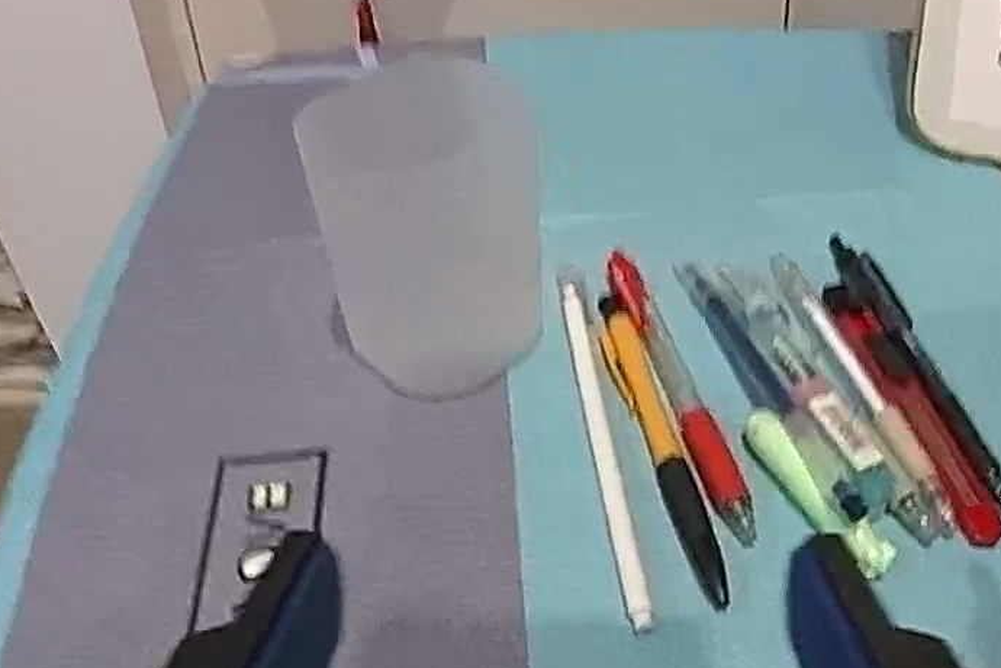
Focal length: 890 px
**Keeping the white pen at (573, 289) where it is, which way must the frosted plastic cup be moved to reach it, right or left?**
right

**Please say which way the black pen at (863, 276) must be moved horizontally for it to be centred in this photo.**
left

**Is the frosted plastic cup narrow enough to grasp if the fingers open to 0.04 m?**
no

